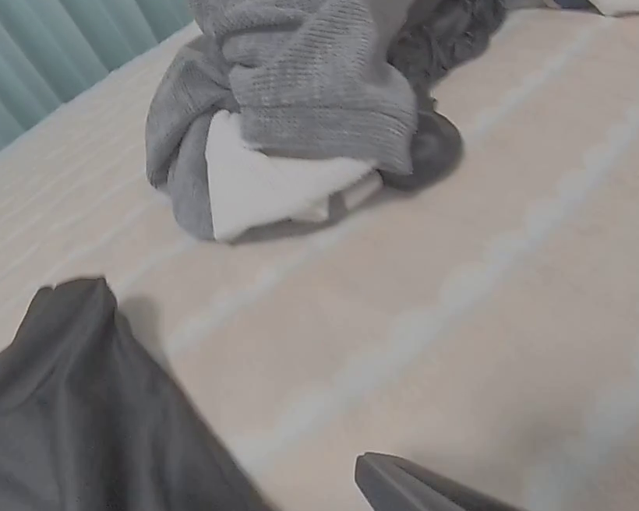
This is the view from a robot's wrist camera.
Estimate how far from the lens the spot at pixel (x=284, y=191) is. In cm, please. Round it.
about 21 cm
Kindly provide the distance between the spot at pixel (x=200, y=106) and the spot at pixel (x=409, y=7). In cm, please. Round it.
about 16 cm
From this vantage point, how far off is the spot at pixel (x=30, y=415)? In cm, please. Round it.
about 16 cm
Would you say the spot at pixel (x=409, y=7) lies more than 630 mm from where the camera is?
no
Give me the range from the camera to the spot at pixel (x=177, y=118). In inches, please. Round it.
about 11 in
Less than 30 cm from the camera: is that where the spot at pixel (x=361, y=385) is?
yes
